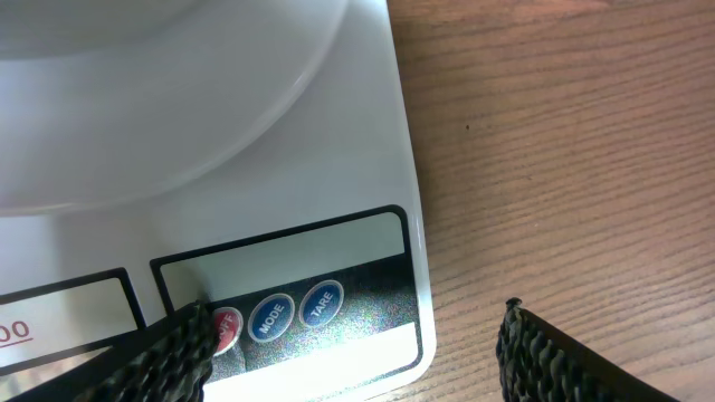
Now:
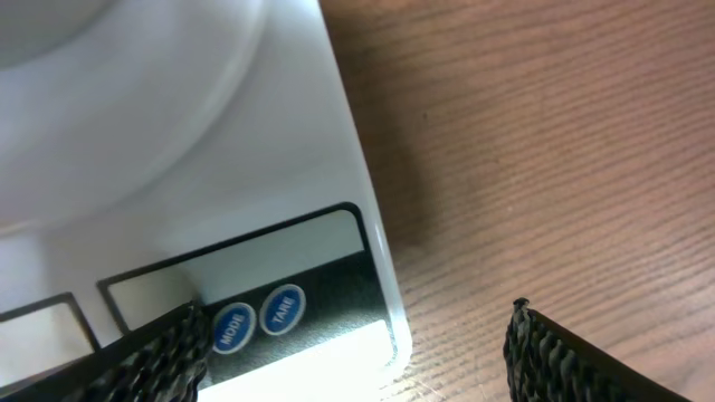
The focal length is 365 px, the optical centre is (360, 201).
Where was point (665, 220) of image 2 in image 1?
[678, 250]
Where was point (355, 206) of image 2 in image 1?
[402, 208]
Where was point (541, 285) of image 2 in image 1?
[557, 301]
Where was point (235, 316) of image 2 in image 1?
[276, 306]
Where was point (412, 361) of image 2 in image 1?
[431, 364]
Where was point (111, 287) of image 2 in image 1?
[162, 267]
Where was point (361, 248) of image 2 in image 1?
[402, 250]
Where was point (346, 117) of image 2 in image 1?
[402, 123]
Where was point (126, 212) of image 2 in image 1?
[186, 195]
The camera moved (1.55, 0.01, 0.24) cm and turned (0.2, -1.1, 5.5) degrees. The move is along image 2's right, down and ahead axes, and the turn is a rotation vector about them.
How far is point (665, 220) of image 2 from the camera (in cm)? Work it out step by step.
In image 1: (678, 250)
Lens distortion: small
With the camera's turn undone = (678, 250) rotated by (-0.2, 1.1, -5.5) degrees = (694, 221)
Disparity in x = 694 − 665 = 29 px
Pixels from centre = 694 − 360 = 334 px
Depth = (focal length × move right − pixels from centre × move ahead) / disparity = (365 × 1.55 − 334 × 0.24) / 29 = (565.75 − 80.16) / 29 = 485.59 / 29 = 16.7 cm
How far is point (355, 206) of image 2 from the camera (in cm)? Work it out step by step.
In image 1: (402, 208)
Lens distortion: small
With the camera's turn undone = (402, 208) rotated by (-0.2, 1.1, -5.5) degrees = (410, 205)
Disparity in x = 410 − 355 = 55 px
Pixels from centre = 410 − 360 = 50 px
Depth = (focal length × move right − pixels from centre × move ahead) / disparity = (365 × 1.55 − 50 × 0.24) / 55 = (565.75 − 12) / 55 = 553.75 / 55 = 10.1 cm
